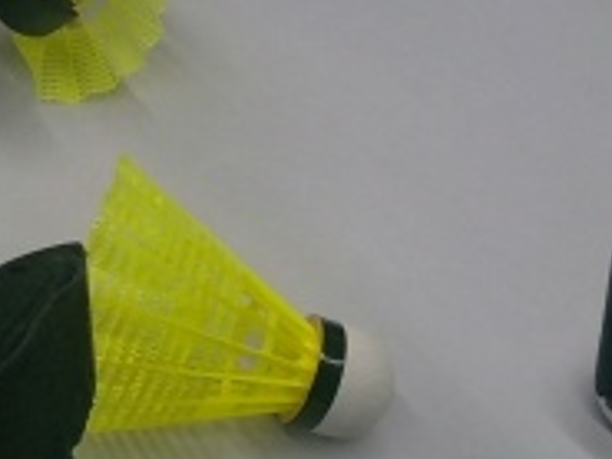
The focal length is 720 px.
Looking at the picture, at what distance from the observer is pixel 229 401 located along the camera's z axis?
15.2 centimetres

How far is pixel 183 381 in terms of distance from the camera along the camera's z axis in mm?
145

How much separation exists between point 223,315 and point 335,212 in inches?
3.52

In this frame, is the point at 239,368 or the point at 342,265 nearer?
the point at 239,368

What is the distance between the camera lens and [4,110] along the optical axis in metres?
0.23

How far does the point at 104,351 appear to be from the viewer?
12.7cm

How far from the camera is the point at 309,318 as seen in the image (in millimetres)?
169

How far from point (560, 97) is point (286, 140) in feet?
0.41

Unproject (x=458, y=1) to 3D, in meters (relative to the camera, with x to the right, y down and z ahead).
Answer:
(0.072, -0.108, 0.345)

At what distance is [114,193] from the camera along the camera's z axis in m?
0.14

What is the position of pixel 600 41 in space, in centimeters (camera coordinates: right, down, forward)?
(13.8, -8.9, 34.3)

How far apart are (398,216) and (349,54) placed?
0.299 feet

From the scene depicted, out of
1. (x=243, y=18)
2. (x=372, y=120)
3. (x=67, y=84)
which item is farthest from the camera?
(x=243, y=18)

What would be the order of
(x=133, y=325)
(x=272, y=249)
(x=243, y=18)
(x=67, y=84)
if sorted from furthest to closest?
(x=243, y=18), (x=67, y=84), (x=272, y=249), (x=133, y=325)

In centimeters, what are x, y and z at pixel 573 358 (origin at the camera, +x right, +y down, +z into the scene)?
(7.7, 3.7, 20.8)

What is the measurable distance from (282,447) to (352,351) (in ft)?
0.10

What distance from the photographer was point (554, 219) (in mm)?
248

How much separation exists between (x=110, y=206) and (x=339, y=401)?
0.07 m

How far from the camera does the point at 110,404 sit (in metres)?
0.14

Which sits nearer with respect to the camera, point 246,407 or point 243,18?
point 246,407

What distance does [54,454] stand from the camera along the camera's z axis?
7.8cm

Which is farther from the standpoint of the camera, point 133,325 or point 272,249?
point 272,249

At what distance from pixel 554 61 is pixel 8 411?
30.5cm
